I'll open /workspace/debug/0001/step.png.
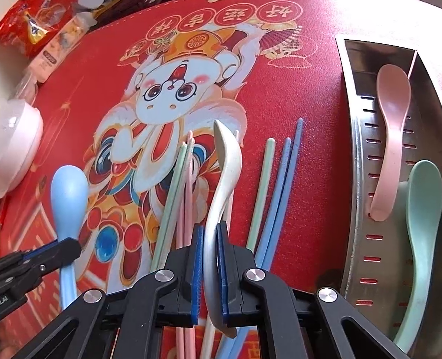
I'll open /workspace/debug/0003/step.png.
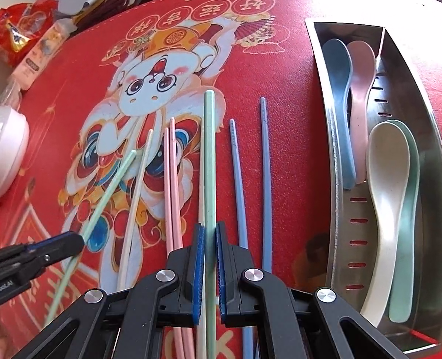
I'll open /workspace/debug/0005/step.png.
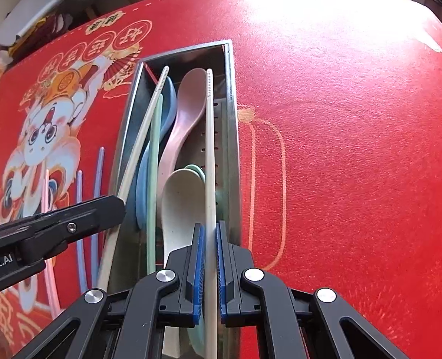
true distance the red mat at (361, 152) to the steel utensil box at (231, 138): 116 millimeters.
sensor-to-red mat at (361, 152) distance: 170 millimeters.
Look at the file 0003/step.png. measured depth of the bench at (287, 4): 262 millimeters.
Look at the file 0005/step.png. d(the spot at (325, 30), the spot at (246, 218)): 253 millimeters.
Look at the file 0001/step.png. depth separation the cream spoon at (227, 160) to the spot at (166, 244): 51 millimeters.
